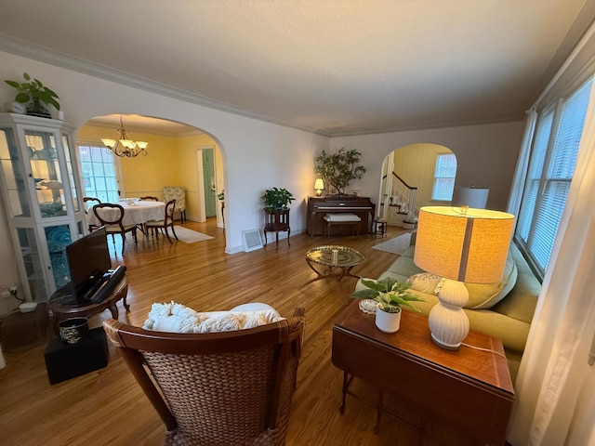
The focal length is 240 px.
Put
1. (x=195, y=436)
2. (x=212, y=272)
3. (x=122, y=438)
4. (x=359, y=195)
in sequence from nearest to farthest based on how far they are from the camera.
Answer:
(x=195, y=436)
(x=122, y=438)
(x=212, y=272)
(x=359, y=195)

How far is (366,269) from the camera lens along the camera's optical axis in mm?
3785

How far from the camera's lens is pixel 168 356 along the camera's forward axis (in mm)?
820

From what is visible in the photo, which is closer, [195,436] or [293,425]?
[195,436]

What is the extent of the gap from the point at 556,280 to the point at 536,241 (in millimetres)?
1712

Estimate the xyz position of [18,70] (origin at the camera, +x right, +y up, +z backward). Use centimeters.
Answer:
(-256, 140, -218)

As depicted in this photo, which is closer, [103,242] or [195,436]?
[195,436]

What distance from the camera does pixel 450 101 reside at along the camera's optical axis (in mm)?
3500

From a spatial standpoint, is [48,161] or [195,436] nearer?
[195,436]

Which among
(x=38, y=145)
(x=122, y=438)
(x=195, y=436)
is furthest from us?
(x=38, y=145)

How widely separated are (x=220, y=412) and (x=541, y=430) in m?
1.41

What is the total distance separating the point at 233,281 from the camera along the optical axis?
130 inches

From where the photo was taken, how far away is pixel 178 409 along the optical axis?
3.18 feet

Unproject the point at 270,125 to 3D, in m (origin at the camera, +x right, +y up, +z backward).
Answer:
(-0.55, 1.95, -4.78)

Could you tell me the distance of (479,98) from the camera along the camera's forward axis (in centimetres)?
332

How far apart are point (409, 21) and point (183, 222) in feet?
22.4

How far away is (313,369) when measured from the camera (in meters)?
1.86

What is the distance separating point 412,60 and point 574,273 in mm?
2222

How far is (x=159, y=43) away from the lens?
2066 mm

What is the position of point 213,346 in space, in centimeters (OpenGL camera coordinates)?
(-26, -38, -73)

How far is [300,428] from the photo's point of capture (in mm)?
1419

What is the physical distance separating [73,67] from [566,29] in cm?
436

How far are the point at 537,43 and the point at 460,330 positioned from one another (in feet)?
8.16
